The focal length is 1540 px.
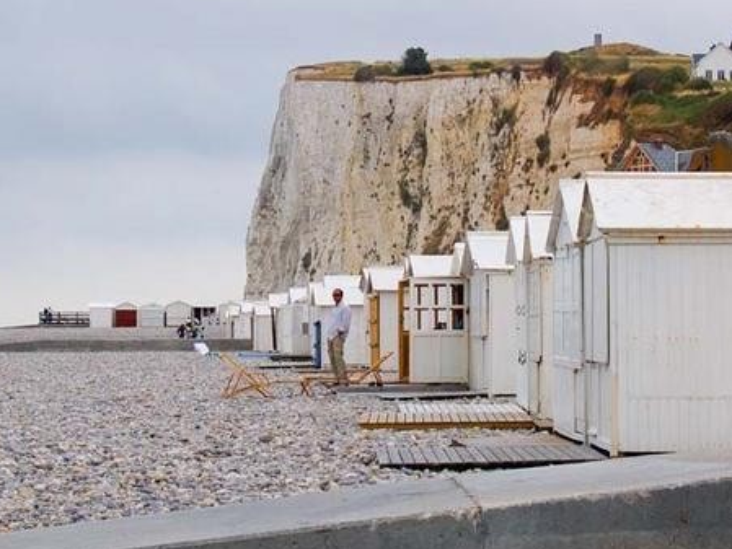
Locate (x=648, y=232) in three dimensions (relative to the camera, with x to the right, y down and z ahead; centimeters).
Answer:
(254, -38, 1384)

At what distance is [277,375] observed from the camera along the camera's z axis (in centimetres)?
3584

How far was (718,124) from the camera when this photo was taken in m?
73.8

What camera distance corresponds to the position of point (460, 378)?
27.5m

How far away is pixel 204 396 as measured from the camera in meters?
27.4

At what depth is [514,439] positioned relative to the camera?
16990 millimetres

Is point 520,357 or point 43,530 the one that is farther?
point 520,357

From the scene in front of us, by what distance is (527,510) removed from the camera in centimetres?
836

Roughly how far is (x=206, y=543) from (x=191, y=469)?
22.8 ft

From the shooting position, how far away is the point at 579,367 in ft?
50.8

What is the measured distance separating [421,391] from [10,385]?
10.9m

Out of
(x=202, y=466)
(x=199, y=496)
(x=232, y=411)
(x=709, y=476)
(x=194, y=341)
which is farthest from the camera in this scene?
(x=194, y=341)

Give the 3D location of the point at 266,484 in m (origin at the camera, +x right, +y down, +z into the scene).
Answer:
(-0.87, 1.84, 13.55)

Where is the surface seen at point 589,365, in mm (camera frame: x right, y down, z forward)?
(2198, 899, 15173)

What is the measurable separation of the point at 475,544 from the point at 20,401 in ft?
64.5

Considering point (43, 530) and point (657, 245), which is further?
point (657, 245)

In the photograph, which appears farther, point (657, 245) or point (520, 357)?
point (520, 357)

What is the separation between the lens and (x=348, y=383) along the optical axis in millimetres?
28630

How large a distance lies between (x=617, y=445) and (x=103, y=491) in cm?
457

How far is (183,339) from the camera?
7757cm

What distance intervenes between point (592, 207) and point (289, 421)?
25.1ft

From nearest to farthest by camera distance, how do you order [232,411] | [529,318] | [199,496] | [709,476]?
1. [709,476]
2. [199,496]
3. [529,318]
4. [232,411]

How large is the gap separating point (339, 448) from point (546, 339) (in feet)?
10.5
